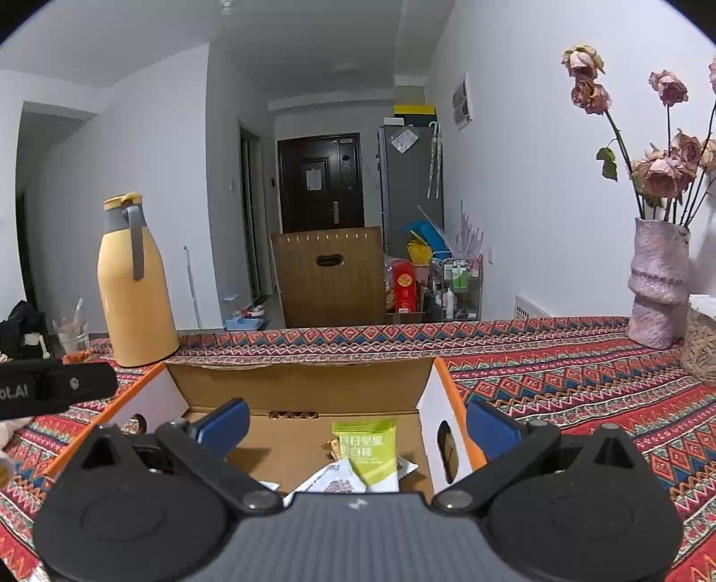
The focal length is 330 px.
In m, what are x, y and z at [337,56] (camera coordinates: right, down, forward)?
(-0.227, -2.810, 2.674)

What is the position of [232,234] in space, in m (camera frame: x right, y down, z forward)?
(-1.211, -0.854, 2.960)

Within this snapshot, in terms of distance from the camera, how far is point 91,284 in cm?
259.2

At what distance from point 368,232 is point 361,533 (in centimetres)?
116.9

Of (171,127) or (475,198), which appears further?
(171,127)

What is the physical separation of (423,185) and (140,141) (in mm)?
2623

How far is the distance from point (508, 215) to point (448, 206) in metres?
1.25

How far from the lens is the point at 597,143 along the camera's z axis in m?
0.68

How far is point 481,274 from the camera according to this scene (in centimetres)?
193.3

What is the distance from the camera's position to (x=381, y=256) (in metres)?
1.16

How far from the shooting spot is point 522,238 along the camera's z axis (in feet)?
4.38

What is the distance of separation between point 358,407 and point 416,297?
63.69 inches

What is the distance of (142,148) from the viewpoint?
219.1 cm

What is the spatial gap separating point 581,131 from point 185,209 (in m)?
2.74

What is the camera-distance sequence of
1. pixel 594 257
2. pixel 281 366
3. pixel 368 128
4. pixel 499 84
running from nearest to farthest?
pixel 281 366
pixel 594 257
pixel 499 84
pixel 368 128

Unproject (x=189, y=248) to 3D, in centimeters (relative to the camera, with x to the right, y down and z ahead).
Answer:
(-143.1, -63.2, 251.4)

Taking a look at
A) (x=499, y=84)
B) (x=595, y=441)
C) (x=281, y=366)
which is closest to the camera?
(x=595, y=441)

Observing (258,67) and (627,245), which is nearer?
(627,245)

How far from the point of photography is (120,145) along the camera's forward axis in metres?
2.16

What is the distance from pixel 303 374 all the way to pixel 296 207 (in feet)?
15.06

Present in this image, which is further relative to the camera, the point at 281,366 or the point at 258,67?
the point at 258,67

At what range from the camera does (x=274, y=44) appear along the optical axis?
2.25 metres

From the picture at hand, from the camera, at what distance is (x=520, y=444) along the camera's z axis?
0.07 m
